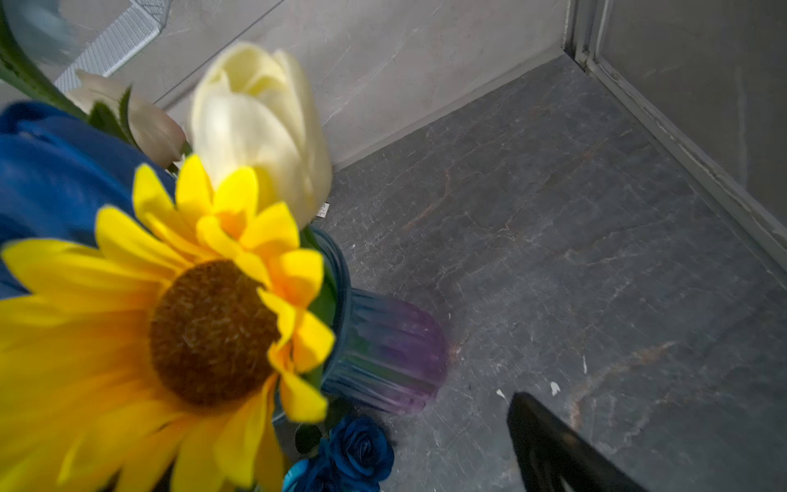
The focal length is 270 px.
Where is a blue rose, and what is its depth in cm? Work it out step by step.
Position in the image: (362, 452)
Opposite edges: (336, 466), (388, 441)
Apparent size = sqrt((388 - 336)^2 + (466 - 441)^2) = 58 px
True size ≈ 5.8 cm
Distance from the camera = focal length * true size / apparent size = 270 * 5.8 / 58 = 27.0 cm
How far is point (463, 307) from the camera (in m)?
0.318
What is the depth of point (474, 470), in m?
0.255
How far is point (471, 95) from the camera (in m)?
0.449
